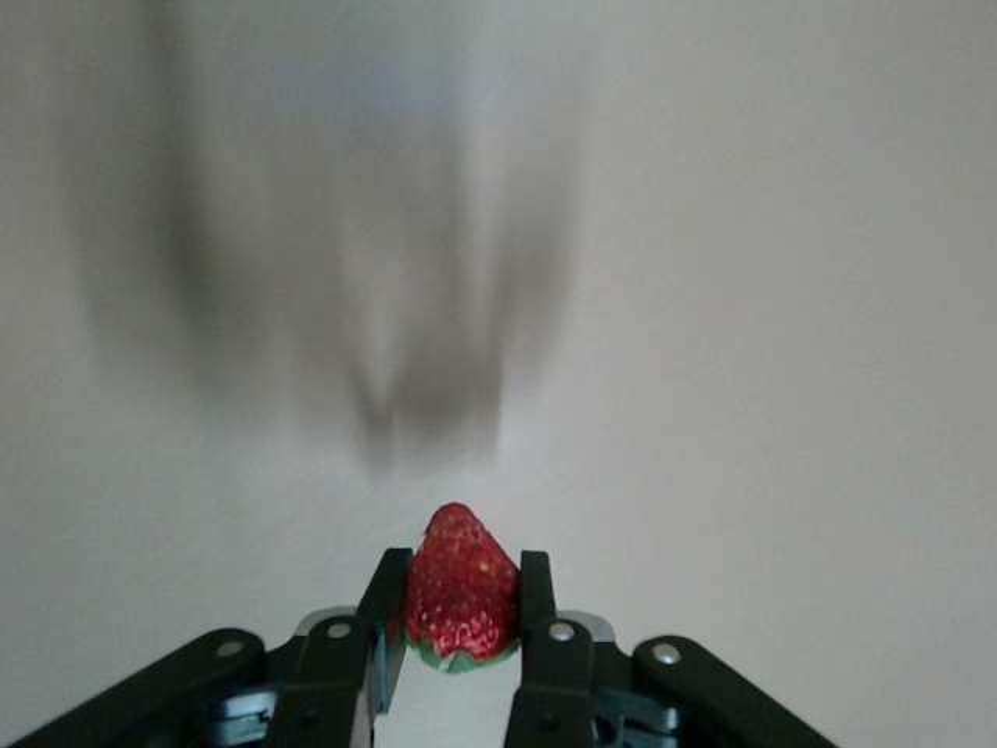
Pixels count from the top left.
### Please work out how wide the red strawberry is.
2.6 centimetres

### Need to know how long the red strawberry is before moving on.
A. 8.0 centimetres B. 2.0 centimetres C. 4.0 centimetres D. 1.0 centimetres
C

